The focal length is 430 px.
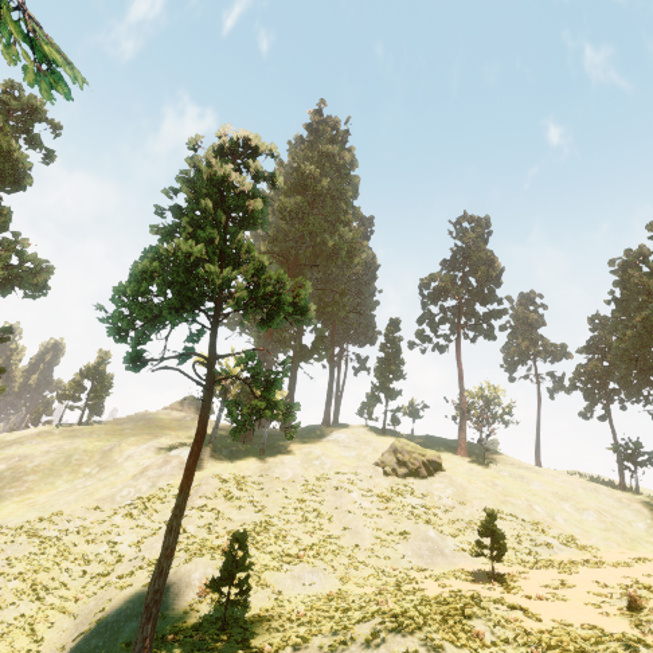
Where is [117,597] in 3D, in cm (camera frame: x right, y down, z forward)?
(-1020, 1323, 2282)

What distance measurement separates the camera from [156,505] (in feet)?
109

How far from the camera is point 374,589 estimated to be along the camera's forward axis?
23.4m

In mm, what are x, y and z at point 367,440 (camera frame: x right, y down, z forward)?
(4643, 12206, 47683)

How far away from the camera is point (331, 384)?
61.2 metres

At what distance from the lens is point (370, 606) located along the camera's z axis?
20.1m

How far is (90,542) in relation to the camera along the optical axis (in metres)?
29.5

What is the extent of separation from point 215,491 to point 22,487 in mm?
17348

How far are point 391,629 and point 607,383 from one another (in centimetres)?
5748

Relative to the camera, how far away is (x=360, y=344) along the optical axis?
71.9m

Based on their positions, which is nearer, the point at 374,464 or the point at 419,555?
the point at 419,555

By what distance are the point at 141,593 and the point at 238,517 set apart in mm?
9539

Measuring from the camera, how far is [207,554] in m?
24.6

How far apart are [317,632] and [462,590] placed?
8244mm

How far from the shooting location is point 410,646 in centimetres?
1261

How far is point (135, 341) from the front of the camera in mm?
19901

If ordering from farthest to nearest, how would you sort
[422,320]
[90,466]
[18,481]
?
[422,320] → [90,466] → [18,481]

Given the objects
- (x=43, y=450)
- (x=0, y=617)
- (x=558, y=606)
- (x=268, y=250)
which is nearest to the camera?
(x=558, y=606)

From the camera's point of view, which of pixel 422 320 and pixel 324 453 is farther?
pixel 422 320

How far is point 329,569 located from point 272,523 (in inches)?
244

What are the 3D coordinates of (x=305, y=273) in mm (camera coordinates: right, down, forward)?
(-2955, -8268, 64969)

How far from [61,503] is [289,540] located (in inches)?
736

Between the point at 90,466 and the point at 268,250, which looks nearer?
the point at 90,466
